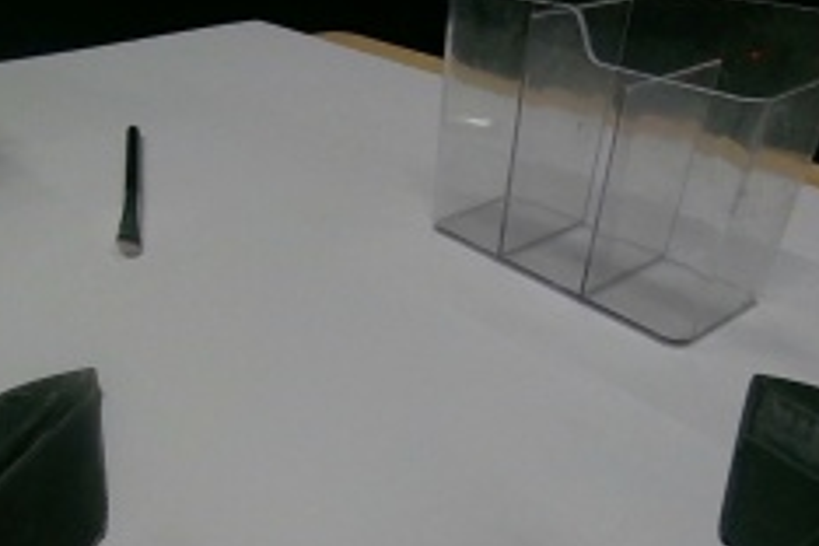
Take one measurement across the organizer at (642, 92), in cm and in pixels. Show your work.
Actual size ≈ 13.2 cm
Edge pixels: (442, 127), (798, 184)
Size in the image = √((798 - 442)² + (184 - 127)²) = 361 px
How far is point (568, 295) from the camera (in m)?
0.295
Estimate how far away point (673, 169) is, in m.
0.242
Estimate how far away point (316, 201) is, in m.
0.367
